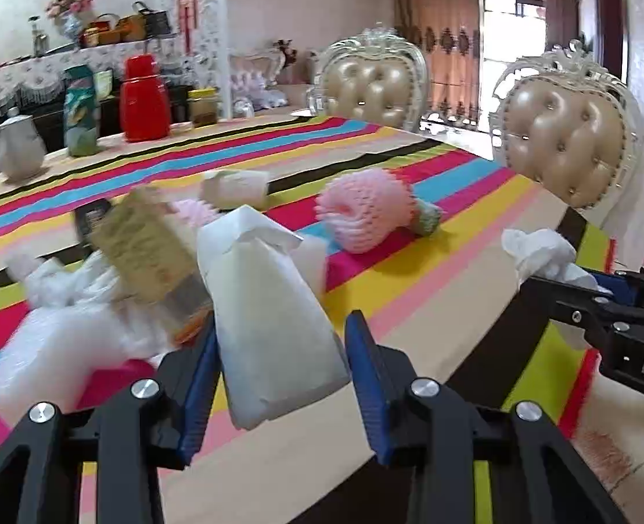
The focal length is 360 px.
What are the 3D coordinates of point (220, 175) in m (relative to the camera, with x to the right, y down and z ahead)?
(-0.132, -0.113, 0.446)

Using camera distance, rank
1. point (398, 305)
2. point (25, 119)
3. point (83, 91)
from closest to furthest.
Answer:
point (398, 305), point (25, 119), point (83, 91)

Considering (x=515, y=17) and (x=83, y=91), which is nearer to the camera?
(x=83, y=91)

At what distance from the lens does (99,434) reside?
6.2 centimetres

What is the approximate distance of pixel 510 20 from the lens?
12.516ft

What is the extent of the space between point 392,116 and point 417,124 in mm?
103

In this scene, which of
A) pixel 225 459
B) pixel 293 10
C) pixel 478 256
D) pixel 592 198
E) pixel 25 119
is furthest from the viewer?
pixel 293 10

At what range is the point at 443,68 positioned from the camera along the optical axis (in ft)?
15.676

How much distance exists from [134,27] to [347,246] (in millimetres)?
2832

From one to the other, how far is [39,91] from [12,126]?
5.968ft

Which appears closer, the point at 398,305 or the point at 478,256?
the point at 398,305

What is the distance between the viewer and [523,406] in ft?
0.230

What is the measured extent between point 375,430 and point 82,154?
3.108 ft

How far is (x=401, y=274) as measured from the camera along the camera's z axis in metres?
0.338

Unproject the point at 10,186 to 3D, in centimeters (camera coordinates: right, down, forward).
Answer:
(-69.5, -15.6, 56.4)

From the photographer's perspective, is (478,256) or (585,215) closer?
(478,256)

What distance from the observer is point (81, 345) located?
0.611ft

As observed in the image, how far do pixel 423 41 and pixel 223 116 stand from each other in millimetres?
4088

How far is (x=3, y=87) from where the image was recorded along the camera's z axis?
1409mm

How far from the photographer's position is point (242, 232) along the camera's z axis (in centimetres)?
11.8

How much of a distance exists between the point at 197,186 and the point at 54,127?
212.9 centimetres

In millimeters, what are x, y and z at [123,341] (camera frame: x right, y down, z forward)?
(-134, 57, 215)

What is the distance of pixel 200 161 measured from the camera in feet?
2.127
